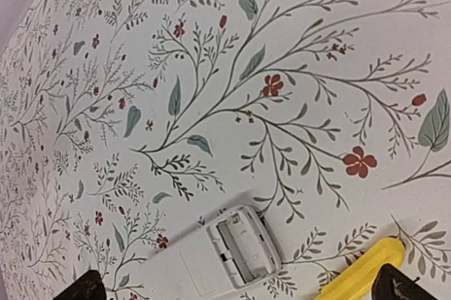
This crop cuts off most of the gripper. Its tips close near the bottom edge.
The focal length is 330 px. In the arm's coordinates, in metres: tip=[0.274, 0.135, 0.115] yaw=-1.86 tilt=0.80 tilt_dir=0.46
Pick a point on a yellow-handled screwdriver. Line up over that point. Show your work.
Yellow-handled screwdriver: pixel (346, 290)
Spot straight below the gripper: (345, 223)
Offset right in the picture ~ 0.005 m
Offset up in the picture ~ -0.036 m
Picture right, in the arm's axes = (cos(yaw), sin(yaw)) = (cos(-1.86), sin(-1.86)) = (-0.285, -0.958)
Picture up, in the arm's axes = (-sin(yaw), cos(yaw)) = (0.958, -0.285)
Move = offset right * picture right + offset up * picture up = 0.005 * (-0.285, -0.958) + (-0.036) * (0.958, -0.285) = (-0.036, 0.005) m
New position = tip + move = (0.274, 0.135) + (-0.036, 0.005) = (0.238, 0.140) m
Distance to move = sqrt((-0.036)**2 + 0.005**2) = 0.036 m
Lined up before moving (within 0.02 m)? 0.036 >= 0.02, so no
